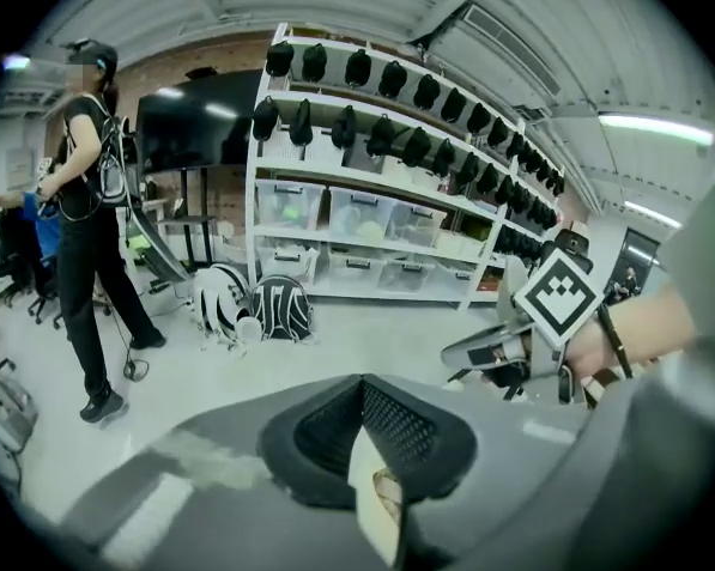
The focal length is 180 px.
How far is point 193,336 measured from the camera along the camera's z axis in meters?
0.897

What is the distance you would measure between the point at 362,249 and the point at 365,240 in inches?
7.33

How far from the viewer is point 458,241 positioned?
139.6 centimetres

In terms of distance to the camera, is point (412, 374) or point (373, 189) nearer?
point (412, 374)

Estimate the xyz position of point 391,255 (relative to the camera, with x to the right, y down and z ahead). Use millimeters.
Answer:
(269, -239, 1418)

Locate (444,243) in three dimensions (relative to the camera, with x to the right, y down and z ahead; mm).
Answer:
(723, -344, 1389)

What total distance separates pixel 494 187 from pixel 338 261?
4.433 ft

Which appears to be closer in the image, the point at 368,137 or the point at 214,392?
the point at 214,392

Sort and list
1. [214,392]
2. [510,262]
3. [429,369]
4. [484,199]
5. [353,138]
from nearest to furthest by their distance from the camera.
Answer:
1. [214,392]
2. [510,262]
3. [353,138]
4. [429,369]
5. [484,199]

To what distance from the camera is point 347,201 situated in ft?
3.429

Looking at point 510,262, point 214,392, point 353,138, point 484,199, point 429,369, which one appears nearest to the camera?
point 214,392

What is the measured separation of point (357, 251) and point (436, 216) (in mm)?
656

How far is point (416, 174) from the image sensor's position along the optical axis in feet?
3.723

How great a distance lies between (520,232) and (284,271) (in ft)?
7.299

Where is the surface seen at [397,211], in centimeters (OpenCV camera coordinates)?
(27.8, -51.9, 119.1)

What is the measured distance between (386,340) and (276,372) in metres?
0.745

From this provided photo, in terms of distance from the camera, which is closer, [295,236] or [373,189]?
[295,236]

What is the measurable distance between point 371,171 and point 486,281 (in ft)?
6.039

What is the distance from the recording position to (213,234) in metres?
1.580

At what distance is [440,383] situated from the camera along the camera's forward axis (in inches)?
38.33

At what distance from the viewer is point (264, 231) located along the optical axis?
1086mm

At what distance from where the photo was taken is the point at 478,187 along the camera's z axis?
119.3 centimetres

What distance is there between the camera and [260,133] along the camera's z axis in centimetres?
75.6
